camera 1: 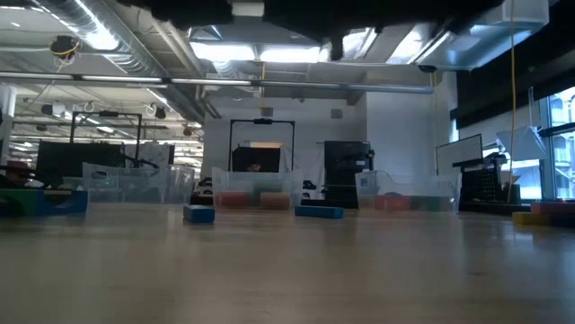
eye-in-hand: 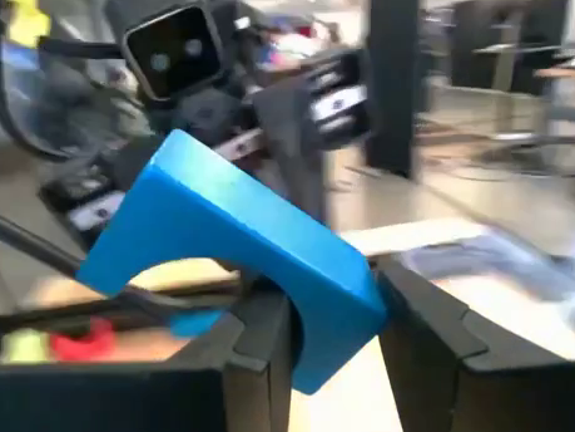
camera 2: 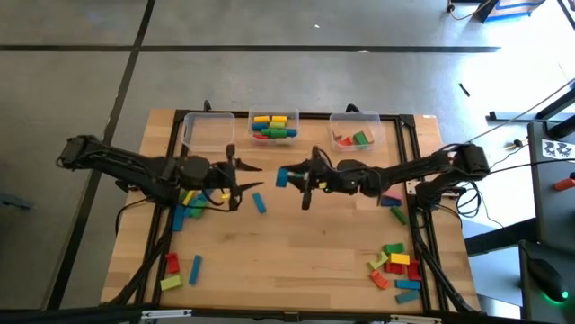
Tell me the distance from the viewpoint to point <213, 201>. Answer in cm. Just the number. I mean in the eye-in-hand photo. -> 8
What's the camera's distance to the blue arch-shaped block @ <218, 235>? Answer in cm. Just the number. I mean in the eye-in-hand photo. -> 8
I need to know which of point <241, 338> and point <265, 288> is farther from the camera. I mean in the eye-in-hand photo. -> point <265, 288>
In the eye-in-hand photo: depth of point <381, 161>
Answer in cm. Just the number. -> 356
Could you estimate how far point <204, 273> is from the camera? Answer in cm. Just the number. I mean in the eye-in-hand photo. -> 65
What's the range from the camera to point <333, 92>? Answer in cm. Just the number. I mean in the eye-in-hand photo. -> 22
